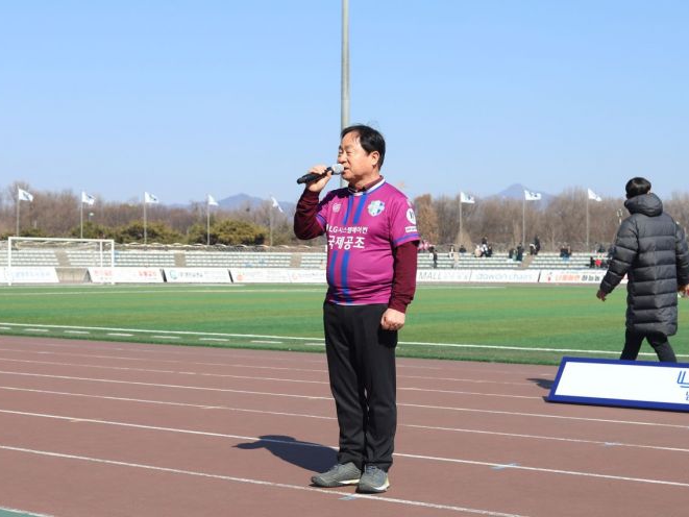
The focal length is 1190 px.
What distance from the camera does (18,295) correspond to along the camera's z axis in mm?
40859

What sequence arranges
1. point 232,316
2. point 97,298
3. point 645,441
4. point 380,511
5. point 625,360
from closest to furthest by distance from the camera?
point 380,511, point 645,441, point 625,360, point 232,316, point 97,298

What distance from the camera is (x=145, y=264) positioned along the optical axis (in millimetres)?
79232

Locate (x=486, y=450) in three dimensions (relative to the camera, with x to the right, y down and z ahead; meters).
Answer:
(1.00, 1.35, 8.32)

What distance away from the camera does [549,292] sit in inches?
1853

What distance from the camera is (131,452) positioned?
8.23 metres

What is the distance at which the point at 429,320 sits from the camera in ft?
86.2

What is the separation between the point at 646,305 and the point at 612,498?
4.39 m

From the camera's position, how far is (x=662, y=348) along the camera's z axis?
36.2 ft

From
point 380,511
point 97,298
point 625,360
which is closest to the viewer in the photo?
point 380,511

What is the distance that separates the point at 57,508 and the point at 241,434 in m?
2.87

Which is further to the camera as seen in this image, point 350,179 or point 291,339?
point 291,339

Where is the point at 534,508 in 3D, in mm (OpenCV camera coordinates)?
(1023, 1346, 6390)

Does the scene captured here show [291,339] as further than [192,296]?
No

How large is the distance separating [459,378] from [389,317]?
6724 millimetres

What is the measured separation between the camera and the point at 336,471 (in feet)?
23.0

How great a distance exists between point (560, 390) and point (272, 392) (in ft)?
9.46

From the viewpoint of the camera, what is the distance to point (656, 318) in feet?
35.2

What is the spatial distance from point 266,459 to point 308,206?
6.37ft

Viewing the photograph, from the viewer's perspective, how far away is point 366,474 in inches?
269

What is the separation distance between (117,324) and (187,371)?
10.4 m

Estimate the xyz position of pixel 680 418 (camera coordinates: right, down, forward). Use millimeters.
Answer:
(2858, 1363, 10075)

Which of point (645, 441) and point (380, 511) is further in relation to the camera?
point (645, 441)
